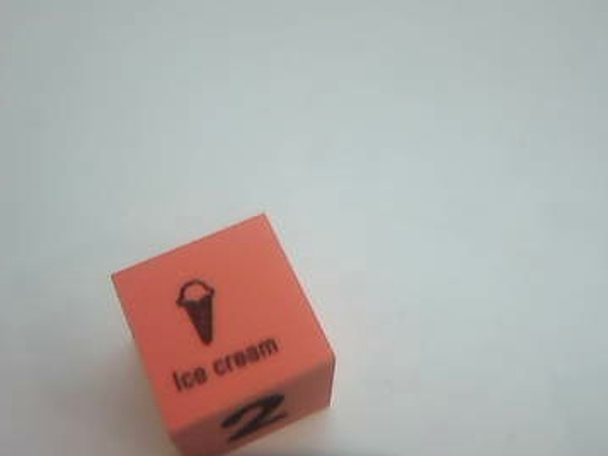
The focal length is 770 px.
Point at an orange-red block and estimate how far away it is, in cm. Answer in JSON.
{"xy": [237, 356], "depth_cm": 21.5}
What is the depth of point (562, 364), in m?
0.265
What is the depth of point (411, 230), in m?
0.291
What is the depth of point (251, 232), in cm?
23.5
